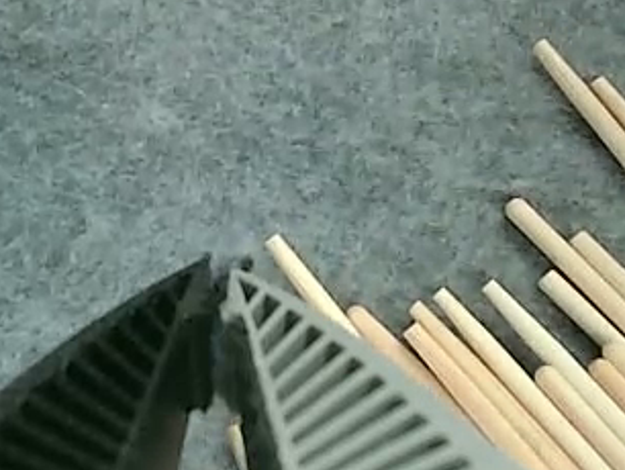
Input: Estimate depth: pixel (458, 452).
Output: About 3.6 inches from the camera.
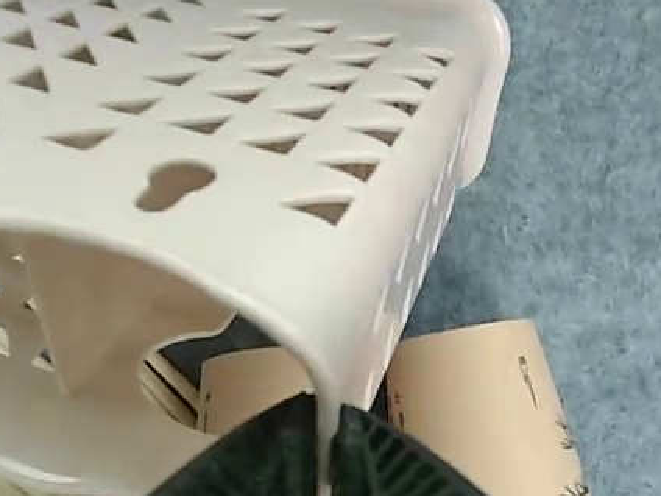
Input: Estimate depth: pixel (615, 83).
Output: About 10.7 inches from the camera.
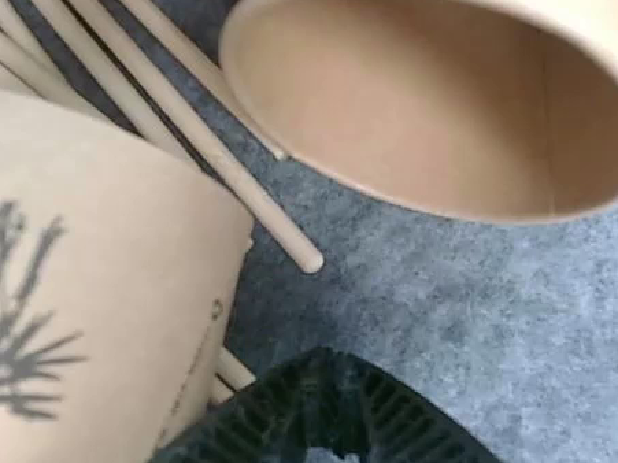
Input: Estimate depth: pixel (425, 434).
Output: About 3.9 inches from the camera.
